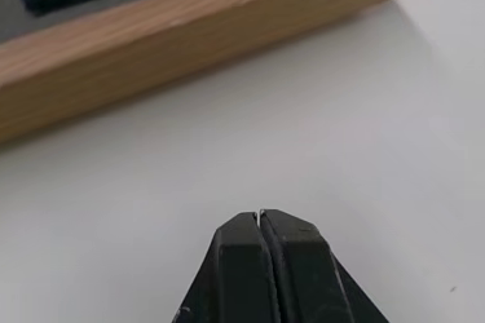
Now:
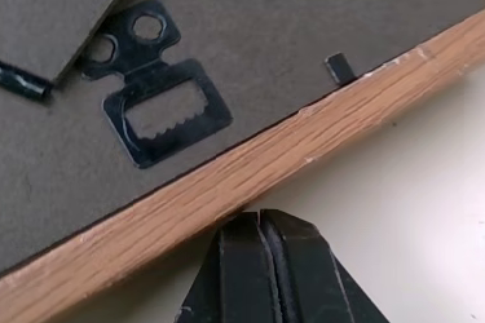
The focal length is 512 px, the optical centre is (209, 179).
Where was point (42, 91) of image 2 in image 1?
moved
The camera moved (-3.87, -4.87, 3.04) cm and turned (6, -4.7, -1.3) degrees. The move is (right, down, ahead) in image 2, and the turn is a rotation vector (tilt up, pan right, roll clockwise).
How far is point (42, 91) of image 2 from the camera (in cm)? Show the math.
In image 1: it moved, so can't triangulate
Depth ≈ 9.0 cm
